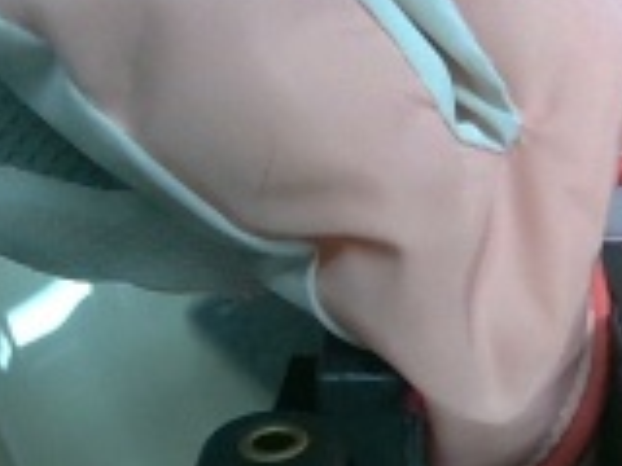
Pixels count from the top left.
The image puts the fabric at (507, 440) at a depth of 8.5 centimeters.
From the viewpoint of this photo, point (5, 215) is 9.7 centimeters away.
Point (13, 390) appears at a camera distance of 20.9 centimeters.
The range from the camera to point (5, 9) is 7.7 centimeters.
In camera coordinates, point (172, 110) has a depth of 8.0 centimeters.
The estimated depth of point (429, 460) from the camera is 8.9 centimeters.
